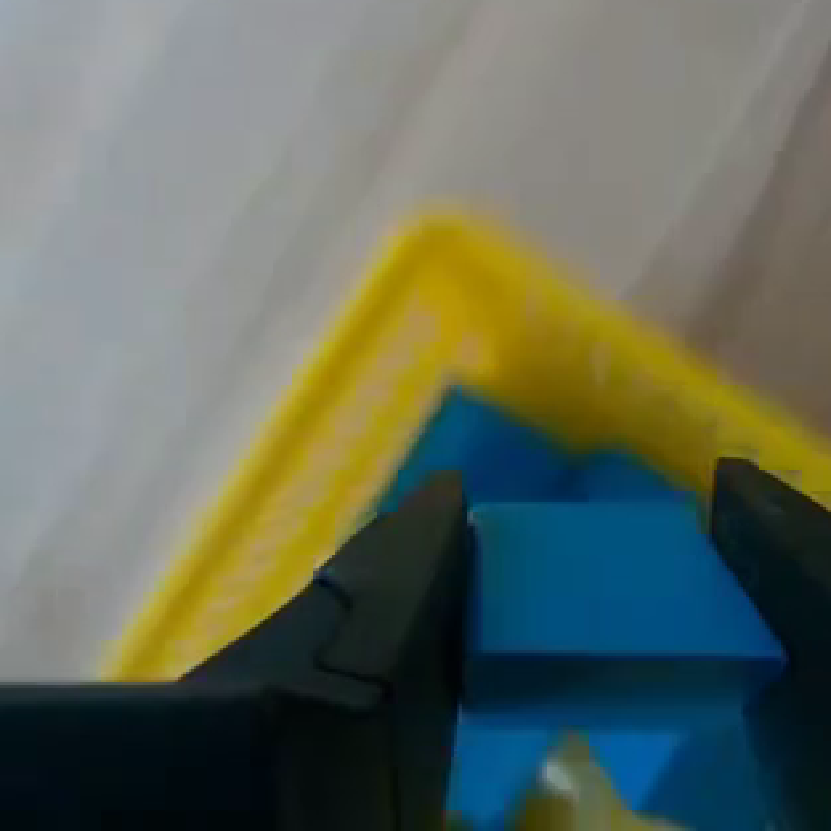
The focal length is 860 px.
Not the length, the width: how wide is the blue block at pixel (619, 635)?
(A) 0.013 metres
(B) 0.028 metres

B

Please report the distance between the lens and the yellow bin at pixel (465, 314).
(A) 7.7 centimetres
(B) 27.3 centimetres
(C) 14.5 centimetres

C

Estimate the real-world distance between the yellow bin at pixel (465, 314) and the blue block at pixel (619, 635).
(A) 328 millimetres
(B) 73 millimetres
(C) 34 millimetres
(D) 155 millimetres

B

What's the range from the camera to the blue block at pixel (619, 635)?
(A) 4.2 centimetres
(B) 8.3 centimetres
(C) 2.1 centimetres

B

